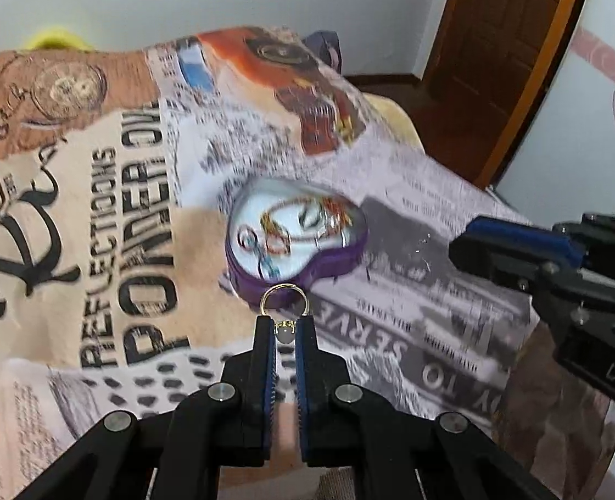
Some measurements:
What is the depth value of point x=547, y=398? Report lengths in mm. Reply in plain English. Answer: From where the picture was taken, point x=547, y=398 is about 179 mm away.
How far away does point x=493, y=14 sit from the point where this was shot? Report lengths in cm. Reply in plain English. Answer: Along the camera's viewing axis, point x=493, y=14 is 130.9 cm out.
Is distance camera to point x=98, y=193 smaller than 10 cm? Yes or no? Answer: no
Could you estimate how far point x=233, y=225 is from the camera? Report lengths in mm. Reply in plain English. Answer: Relative to the camera, point x=233, y=225 sits at a depth of 224 mm.
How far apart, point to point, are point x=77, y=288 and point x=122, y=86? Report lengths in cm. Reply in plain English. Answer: Measured point to point, point x=77, y=288 and point x=122, y=86 are 39.5 cm apart.
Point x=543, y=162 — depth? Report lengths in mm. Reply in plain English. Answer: The estimated depth of point x=543, y=162 from the camera is 977 mm.
